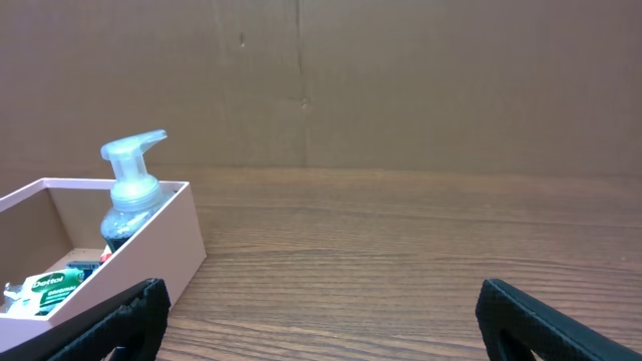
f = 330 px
What is the lateral distance, with direction, from the gripper tips to the bottle?
Left 16.6 cm.
Robot self-check: advance 30 cm in gripper direction; still short of the bottle?
No.
